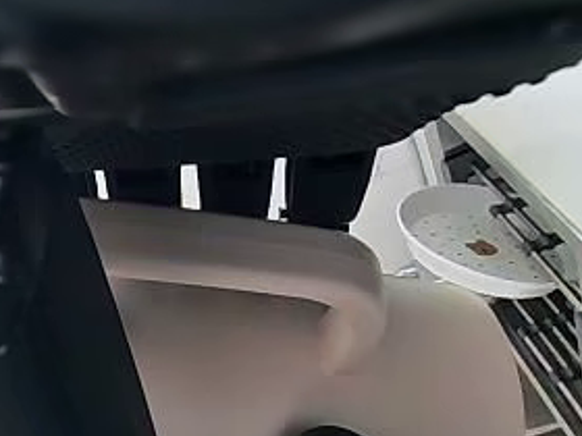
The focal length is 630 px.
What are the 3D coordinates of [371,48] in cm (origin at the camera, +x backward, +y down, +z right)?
(-5.8, -1.4, 0.6)

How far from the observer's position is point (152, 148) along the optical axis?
3.18 inches

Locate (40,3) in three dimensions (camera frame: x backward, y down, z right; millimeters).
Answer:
(-48, -17, -19)

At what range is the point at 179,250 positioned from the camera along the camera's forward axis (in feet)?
0.321

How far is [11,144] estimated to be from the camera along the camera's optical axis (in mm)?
60

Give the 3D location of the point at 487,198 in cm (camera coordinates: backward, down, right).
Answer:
(-75.2, -1.6, 20.5)

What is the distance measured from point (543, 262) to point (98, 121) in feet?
2.094

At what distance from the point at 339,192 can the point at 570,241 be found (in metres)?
0.416

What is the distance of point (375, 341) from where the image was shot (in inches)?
4.66

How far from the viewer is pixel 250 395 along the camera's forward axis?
10.9cm

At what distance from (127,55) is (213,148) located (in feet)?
0.105

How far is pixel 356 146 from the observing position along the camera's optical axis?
84mm

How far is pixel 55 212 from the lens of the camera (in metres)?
0.062

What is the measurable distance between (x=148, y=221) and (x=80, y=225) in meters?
0.033

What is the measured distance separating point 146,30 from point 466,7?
26mm

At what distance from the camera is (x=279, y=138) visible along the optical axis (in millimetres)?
82

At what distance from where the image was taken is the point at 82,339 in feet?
0.212
